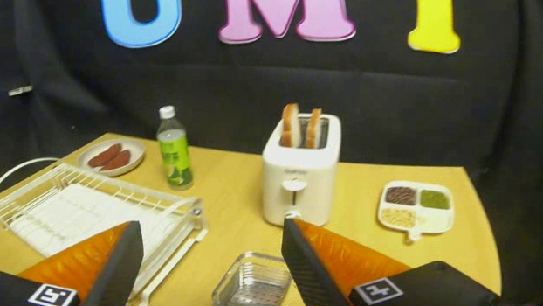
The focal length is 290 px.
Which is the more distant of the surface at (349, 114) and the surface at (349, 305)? the surface at (349, 114)
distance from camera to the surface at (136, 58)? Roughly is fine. 29in
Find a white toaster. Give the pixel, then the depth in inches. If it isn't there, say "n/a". (301, 182), 17in
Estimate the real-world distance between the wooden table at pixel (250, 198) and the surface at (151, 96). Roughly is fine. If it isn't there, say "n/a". 19in
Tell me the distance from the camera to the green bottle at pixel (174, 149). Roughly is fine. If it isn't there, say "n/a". 22in
